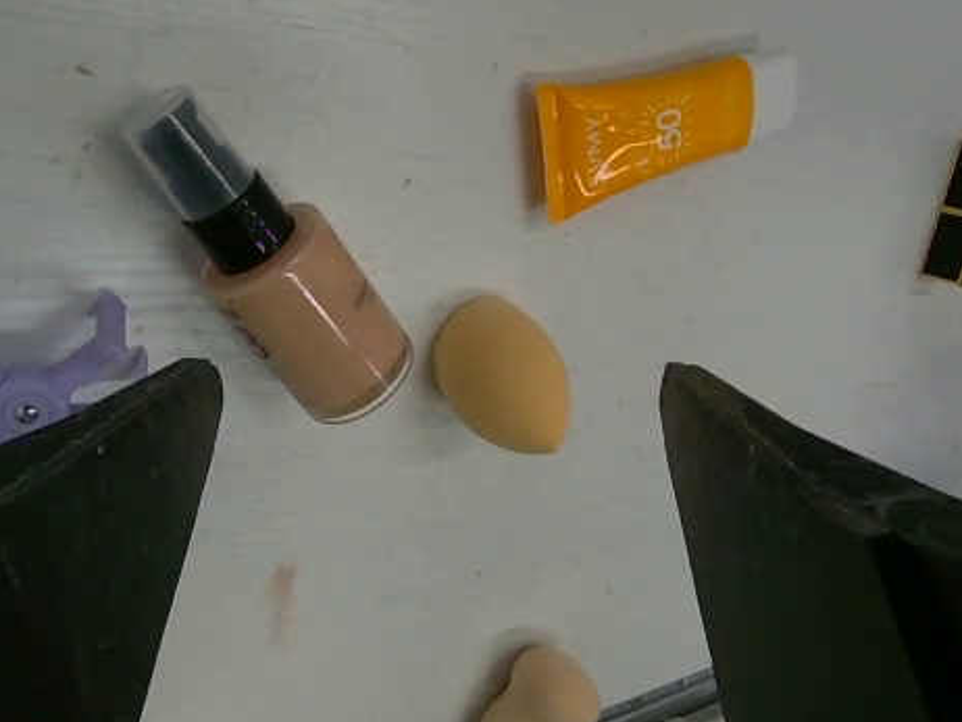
<question>In a mirror-image copy of the picture, is the egg sponge farther left than the skin-tone bottle near (284, 311)?</question>
<answer>yes</answer>
<question>Starting at the skin-tone bottle near (284, 311) in the picture, which direction, right or left, leads horizontally to the egg sponge?</question>
<answer>right</answer>
